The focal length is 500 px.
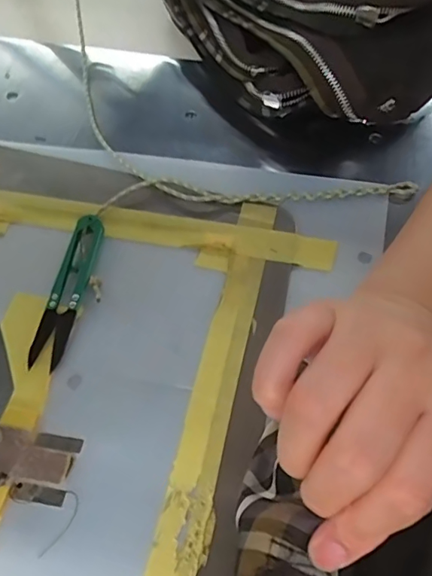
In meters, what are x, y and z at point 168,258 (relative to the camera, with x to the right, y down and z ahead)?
(-0.030, -0.019, 0.336)

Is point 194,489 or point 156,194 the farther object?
point 156,194

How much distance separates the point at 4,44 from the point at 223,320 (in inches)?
13.97

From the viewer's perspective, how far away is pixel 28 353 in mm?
307

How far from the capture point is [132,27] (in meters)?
0.521

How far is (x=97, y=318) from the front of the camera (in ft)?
1.031

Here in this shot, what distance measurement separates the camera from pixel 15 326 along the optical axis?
1.036ft

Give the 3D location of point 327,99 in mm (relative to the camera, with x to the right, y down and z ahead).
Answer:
(79, -133, 347)

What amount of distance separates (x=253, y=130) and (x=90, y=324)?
0.682 ft

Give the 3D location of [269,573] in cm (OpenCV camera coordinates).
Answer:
(1.8, 9.5, 16.6)

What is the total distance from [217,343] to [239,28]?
9.51 inches

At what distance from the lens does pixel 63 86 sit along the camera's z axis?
1.433 feet

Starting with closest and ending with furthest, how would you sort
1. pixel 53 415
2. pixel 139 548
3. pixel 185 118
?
pixel 139 548, pixel 53 415, pixel 185 118

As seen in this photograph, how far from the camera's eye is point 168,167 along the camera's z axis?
1.275 ft

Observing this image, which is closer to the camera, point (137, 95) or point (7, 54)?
point (137, 95)

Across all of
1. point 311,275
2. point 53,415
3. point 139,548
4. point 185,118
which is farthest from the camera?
point 185,118

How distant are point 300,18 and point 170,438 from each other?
0.299 m

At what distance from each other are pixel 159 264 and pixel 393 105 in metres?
0.217

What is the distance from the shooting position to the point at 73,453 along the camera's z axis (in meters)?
0.275

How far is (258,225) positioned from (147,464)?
168 millimetres

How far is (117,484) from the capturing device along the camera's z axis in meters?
0.266

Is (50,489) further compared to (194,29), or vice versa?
(194,29)

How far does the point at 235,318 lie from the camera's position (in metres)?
0.307
